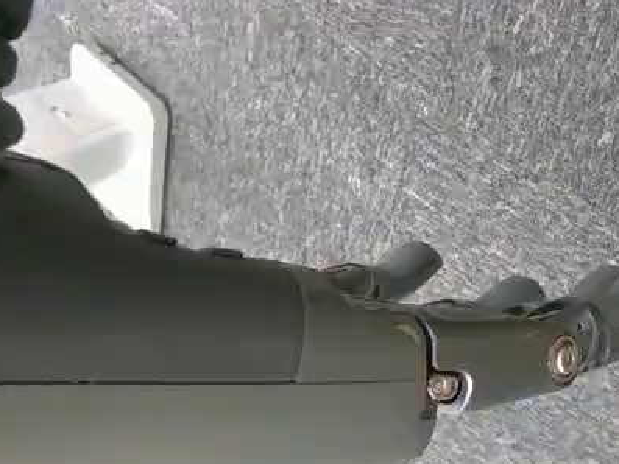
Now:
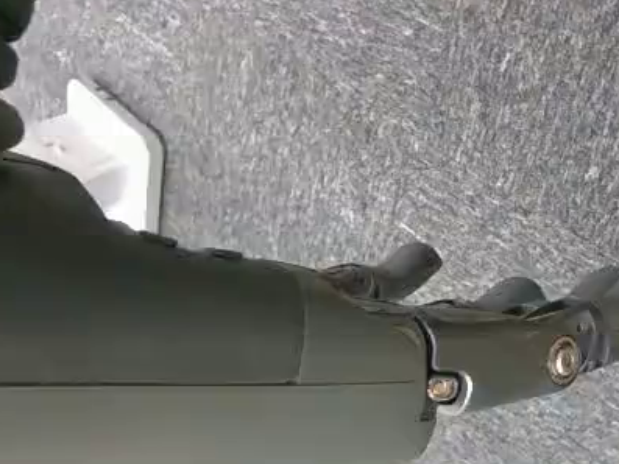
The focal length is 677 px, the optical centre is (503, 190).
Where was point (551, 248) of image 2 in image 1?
[561, 215]
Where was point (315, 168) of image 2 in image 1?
[322, 134]
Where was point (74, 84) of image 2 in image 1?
[77, 49]
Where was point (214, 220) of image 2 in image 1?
[219, 187]
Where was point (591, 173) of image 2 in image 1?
[604, 139]
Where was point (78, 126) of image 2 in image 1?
[82, 91]
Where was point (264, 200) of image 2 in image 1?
[270, 166]
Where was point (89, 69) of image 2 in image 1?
[93, 33]
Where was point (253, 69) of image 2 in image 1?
[260, 32]
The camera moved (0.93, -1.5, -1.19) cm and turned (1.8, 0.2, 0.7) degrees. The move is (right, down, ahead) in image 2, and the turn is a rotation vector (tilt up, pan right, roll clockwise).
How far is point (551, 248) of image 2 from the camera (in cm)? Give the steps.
Same point in image 1: (561, 215)
Lens distortion: small
Corrected for the turn = (561, 215) rotated by (-1.8, -0.2, -0.7) degrees = (559, 236)
Disparity in y = 236 - 248 = -12 px
Pixels from centre = 236 - 190 = 46 px
Depth = (focal length × move down - pixels from centre × move ahead) / disparity = (677 × (-1.5) - 46 × (-1.19)) / (-12) = (-1015.5 - (-54.74)) / (-12) = -960.76 / (-12) = 80.1 cm
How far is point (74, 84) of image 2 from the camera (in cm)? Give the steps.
Same point in image 1: (77, 49)
Lens distortion: small
Corrected for the turn = (77, 49) rotated by (-1.8, -0.2, -0.7) degrees = (75, 76)
Disparity in y = 76 - 84 = -8 px, too small to triangulate
Depth ≈ 127.8 cm
